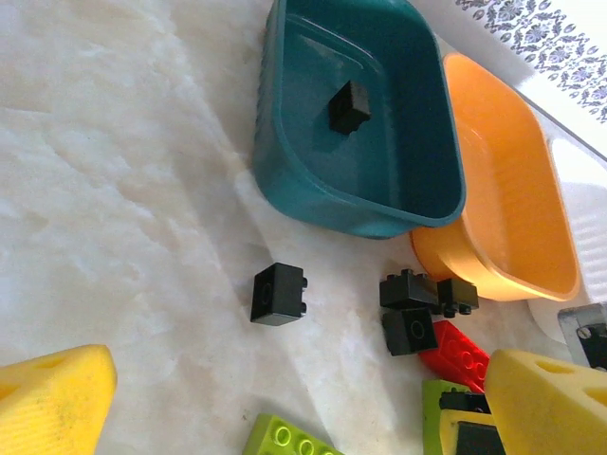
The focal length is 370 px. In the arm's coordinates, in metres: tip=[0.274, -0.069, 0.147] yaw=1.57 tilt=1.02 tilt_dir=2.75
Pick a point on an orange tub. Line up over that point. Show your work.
Orange tub: pixel (508, 245)
Spot straight below the gripper: (166, 389)
Error right in the picture ≈ 0.336 m
Error up in the picture ≈ 0.152 m
Picture right, in the arm's axes = (cos(yaw), sin(yaw)) = (cos(1.57), sin(1.57)) = (0.001, 1.000)
Picture up, in the arm's axes = (-sin(yaw), cos(yaw)) = (-1.000, 0.001)
Move = error right × picture right + error up × picture up = 0.336 × (0.001, 1.000) + 0.152 × (-1.000, 0.001) = (-0.152, 0.336) m
New position = tip + move = (0.274, -0.069) + (-0.152, 0.336) = (0.122, 0.267) m
Distance to move = √((-0.152)² + 0.336²) = 0.369 m
Lined up to begin with (within 0.02 m)? 0.369 ≥ 0.02, so no
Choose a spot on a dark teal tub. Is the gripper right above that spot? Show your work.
Dark teal tub: pixel (389, 179)
Spot straight below the gripper: (166, 389)
Error right in the picture ≈ 0.167 m
Error up in the picture ≈ 0.181 m
Picture right, in the arm's axes = (cos(yaw), sin(yaw)) = (cos(1.57), sin(1.57)) = (0.001, 1.000)
Picture up, in the arm's axes = (-sin(yaw), cos(yaw)) = (-1.000, 0.001)
Move = error right × picture right + error up × picture up = 0.167 × (0.001, 1.000) + 0.181 × (-1.000, 0.001) = (-0.181, 0.167) m
New position = tip + move = (0.274, -0.069) + (-0.181, 0.167) = (0.093, 0.098) m
Distance to move = √((-0.181)² + 0.167²) = 0.246 m
Lined up (within 0.02 m)? 0.246 ≥ 0.02, so no
